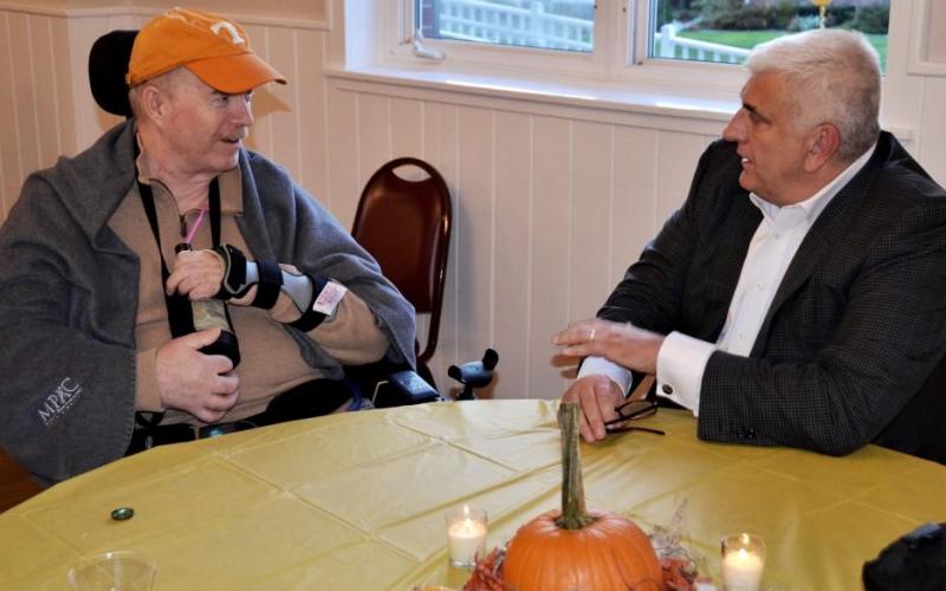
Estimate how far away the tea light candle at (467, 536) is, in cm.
154.9
